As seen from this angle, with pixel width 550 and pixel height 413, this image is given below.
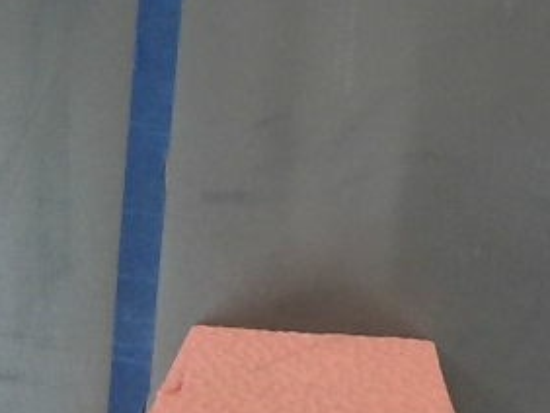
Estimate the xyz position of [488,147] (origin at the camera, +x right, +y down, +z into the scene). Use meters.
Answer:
(0.050, -0.014, 0.209)

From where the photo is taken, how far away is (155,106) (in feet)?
0.702

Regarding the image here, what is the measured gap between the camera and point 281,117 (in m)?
0.212

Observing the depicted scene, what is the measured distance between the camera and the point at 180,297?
222 millimetres

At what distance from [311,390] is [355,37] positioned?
81 millimetres

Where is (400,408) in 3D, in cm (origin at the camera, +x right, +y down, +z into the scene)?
(2.5, 4.0, 17.7)

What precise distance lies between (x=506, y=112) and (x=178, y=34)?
0.257 feet

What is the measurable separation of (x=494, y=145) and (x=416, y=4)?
1.48 inches

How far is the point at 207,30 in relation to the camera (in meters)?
0.210

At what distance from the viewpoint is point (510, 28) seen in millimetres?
204

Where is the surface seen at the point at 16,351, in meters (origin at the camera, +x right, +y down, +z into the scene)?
(-0.063, 0.036, 0.227)

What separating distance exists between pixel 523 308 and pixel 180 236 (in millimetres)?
85

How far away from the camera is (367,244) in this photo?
21.5cm

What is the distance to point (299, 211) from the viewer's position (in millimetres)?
215

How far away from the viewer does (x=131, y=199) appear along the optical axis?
0.716 ft

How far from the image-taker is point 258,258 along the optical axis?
0.218 meters

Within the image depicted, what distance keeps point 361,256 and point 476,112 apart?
0.044 metres

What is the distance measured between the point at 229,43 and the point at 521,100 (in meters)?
0.069
